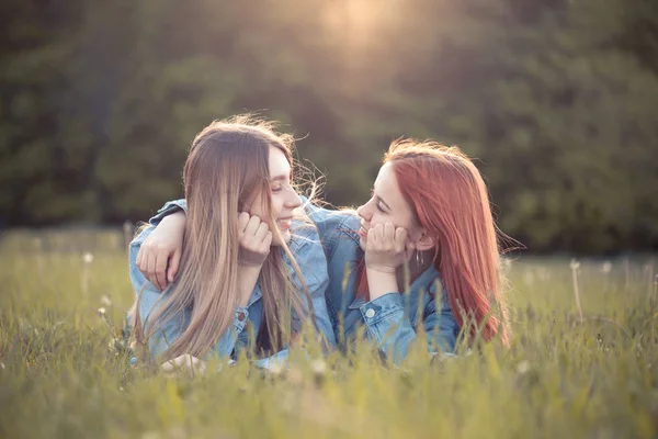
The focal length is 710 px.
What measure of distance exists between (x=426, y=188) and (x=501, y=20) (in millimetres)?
12851

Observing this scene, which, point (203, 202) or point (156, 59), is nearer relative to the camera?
point (203, 202)

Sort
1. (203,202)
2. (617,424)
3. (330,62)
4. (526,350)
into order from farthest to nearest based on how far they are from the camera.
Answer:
(330,62)
(203,202)
(526,350)
(617,424)

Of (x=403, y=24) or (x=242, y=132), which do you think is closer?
(x=242, y=132)

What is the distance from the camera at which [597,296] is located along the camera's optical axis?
15.6 ft

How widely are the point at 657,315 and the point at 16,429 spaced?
2770mm

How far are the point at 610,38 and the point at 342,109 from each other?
232 inches

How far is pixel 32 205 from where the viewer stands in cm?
1505

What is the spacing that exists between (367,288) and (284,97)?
11440 mm

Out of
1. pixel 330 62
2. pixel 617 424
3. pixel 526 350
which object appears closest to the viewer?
pixel 617 424

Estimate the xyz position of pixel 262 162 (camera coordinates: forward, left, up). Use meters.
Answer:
(3.05, 0.28, 0.24)

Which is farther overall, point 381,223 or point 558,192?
point 558,192

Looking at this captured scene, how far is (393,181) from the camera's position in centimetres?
310

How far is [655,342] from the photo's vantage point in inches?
110

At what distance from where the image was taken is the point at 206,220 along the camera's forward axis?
300cm

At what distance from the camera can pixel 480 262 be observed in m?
3.02

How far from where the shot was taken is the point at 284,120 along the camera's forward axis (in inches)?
542

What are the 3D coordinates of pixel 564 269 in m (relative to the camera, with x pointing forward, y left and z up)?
(8.25, -2.73, -0.58)

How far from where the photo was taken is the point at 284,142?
3402 millimetres

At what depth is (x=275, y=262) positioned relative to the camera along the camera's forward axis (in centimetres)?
314

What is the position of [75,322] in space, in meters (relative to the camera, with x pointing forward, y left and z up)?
(3.65, 1.30, -0.53)

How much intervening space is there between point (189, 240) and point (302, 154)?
1099 centimetres

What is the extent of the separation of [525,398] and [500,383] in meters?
0.09
